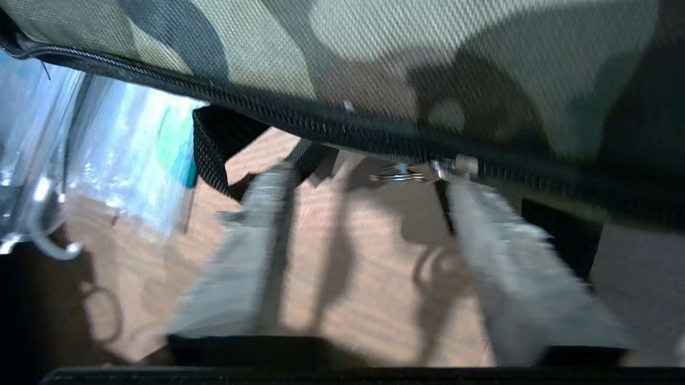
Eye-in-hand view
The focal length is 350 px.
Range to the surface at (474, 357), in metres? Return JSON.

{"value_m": 0.295}

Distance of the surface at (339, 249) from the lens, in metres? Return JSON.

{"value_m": 0.321}

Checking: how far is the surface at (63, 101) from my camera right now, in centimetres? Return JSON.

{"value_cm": 34.8}

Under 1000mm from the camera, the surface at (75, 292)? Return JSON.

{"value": true}

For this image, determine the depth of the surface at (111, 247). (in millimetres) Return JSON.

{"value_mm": 451}

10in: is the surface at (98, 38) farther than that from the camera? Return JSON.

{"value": false}

